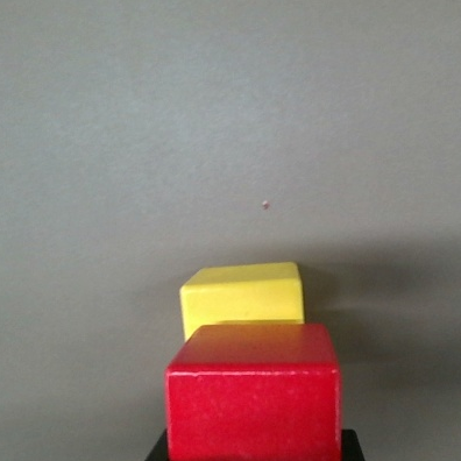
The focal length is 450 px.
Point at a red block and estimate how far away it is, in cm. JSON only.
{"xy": [252, 388], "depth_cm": 13.0}
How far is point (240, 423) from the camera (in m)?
0.131
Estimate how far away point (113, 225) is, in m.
0.221
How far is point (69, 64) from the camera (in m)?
0.205
